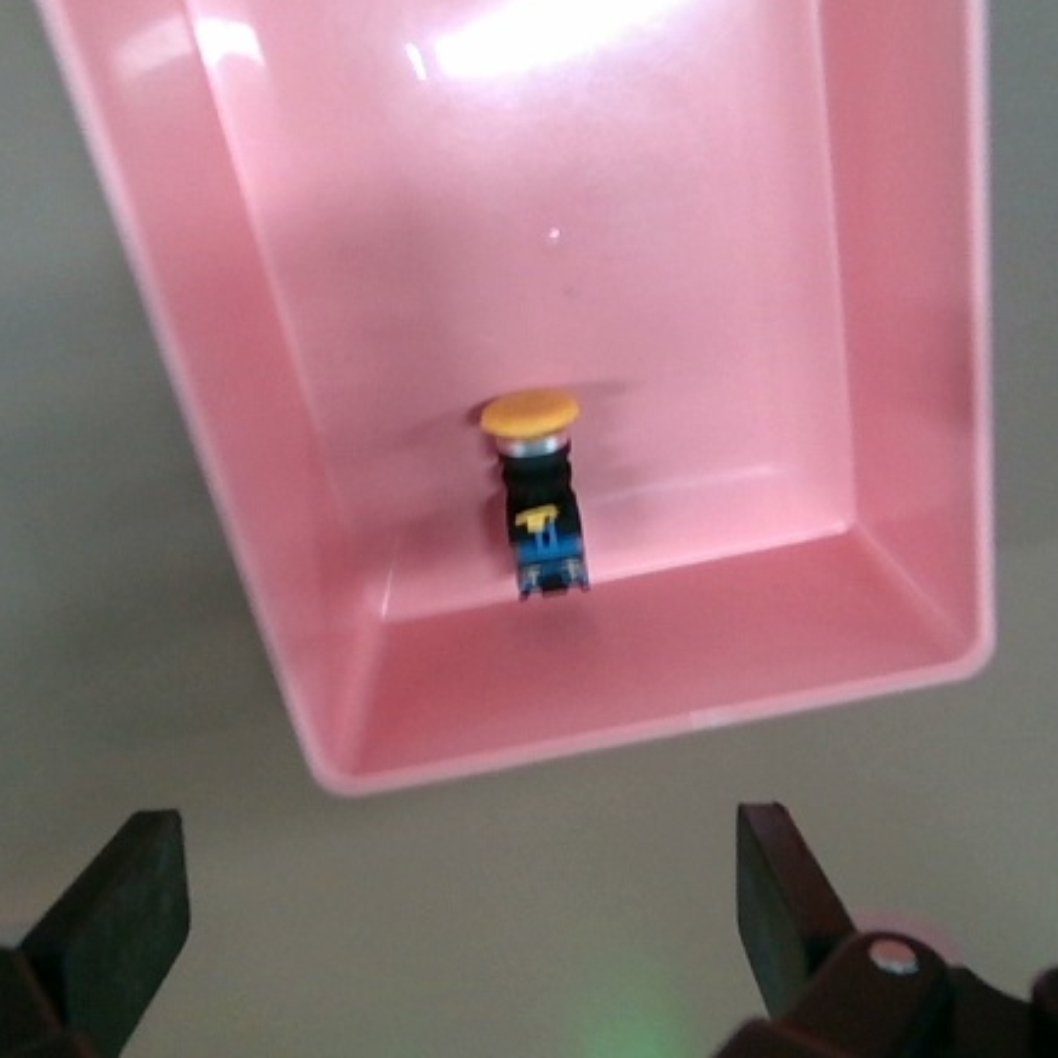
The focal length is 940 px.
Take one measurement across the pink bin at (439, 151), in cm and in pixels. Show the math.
True size ≈ 24.9 cm
Edges: (164, 344), (987, 333)
Size in pixels = √((987 - 164)² + (344 - 333)²) = 823 px
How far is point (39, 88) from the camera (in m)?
0.334
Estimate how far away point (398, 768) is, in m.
0.344
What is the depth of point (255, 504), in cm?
31.8
